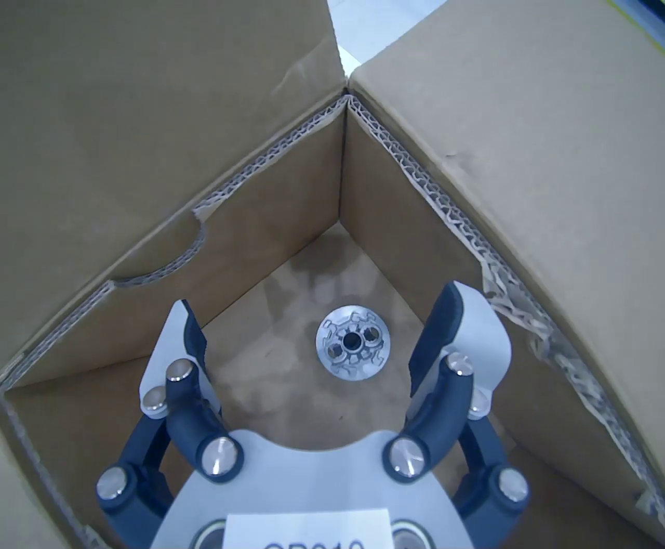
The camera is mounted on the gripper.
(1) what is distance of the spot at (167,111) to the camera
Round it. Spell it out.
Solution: Eight centimetres
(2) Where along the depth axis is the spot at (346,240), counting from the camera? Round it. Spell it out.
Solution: Twenty-six centimetres
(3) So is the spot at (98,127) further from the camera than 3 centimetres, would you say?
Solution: Yes
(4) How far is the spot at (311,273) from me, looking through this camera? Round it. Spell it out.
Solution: Twenty-six centimetres
